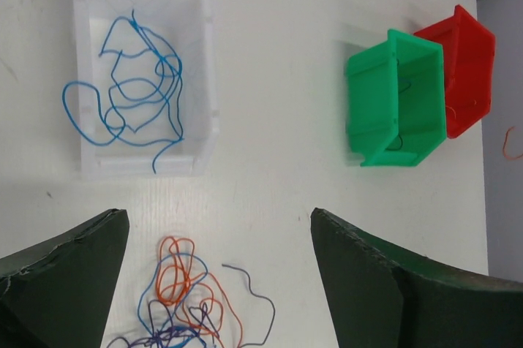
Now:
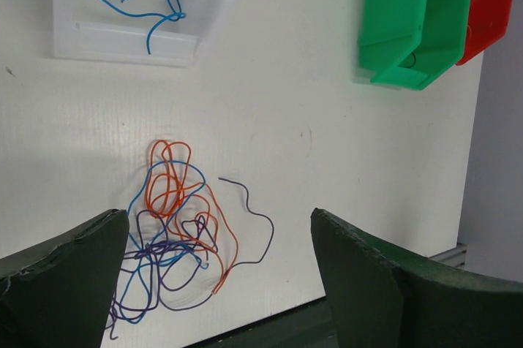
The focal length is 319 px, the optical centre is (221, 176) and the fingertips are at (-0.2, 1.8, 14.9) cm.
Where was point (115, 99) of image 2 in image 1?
[130, 207]
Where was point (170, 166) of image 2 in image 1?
[177, 258]
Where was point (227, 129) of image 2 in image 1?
[228, 221]
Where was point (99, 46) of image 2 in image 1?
[116, 173]
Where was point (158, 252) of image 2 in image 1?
[166, 338]
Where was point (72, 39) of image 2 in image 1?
[95, 171]
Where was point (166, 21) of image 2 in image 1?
[171, 145]
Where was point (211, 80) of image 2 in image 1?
[211, 182]
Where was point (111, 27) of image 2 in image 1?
[125, 159]
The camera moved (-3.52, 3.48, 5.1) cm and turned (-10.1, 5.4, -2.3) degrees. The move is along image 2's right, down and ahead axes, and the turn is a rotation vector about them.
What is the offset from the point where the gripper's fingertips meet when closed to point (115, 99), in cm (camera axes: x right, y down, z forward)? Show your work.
Same point in image 1: (130, 207)
Lens distortion: small
Corrected for the turn = (130, 207) rotated by (10.1, -5.4, 2.3) degrees = (96, 146)
Parallax in y = 146 − 99 = 47 px
Pixels from centre = 146 − 176 = -30 px
Depth = (focal length × move down − pixels from centre × move ahead) ÷ parallax = (319 × 3.48 − (-30) × 5.1) ÷ 47 = (1110.12 − (-153)) ÷ 47 = 1263.12 ÷ 47 = 26.9 cm
Right of the camera = (x − centre x) × depth ÷ focal length = (115 − 221) × 26.9 ÷ 319 = -8.9 cm
Down from the camera = (y − centre y) × depth ÷ focal length = (99 − 176) × 26.9 ÷ 319 = -6.5 cm
Offset = (right, down, depth) − fingertips = (-8.9, -6.5, 26.9) − (-0.2, 1.8, 14.9) = (-8.7, -8.3, 12.0) cm
Between the fingers? no
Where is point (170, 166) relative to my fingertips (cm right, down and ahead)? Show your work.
Same point in image 1: (177, 258)
Lens distortion: small
Corrected for the turn = (177, 258) rotated by (10.1, -5.4, 2.3) degrees = (145, 199)
Parallax in y = 199 − 166 = 33 px
Pixels from centre = 199 − 176 = 23 px
Depth = (focal length × move down − pixels from centre × move ahead) ÷ parallax = (319 × 3.48 − 23 × 5.1) ÷ 33 = (1110.12 − 117.3) ÷ 33 = 992.82 ÷ 33 = 30.1 cm
Right of the camera = (x − centre x) × depth ÷ focal length = (170 − 221) × 30.1 ÷ 319 = -4.8 cm
Down from the camera = (y − centre y) × depth ÷ focal length = (166 − 176) × 30.1 ÷ 319 = -0.9 cm
Offset = (right, down, depth) − fingertips = (-4.8, -0.9, 30.1) − (-0.2, 1.8, 14.9) = (-4.6, -2.7, 15.2) cm
Between the fingers? no
